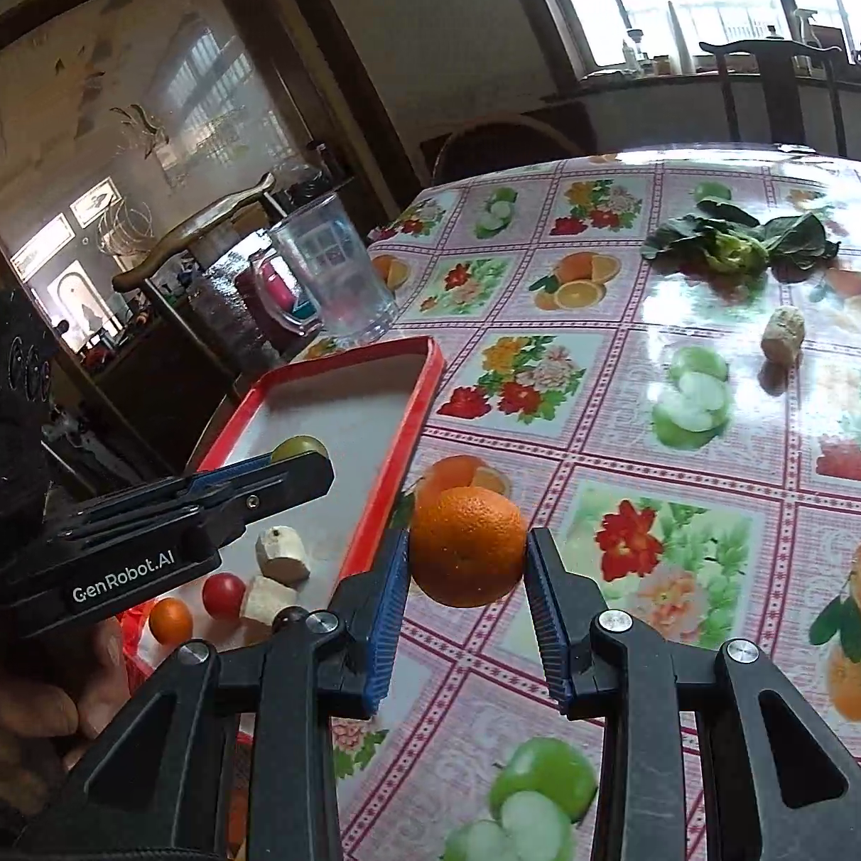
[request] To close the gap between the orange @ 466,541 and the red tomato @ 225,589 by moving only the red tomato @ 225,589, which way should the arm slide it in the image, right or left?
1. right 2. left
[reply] 1. right
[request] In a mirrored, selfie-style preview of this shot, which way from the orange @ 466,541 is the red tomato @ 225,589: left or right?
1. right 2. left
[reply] 1. right
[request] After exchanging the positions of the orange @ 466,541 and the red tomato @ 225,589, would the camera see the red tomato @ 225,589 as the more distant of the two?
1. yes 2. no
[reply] 2. no
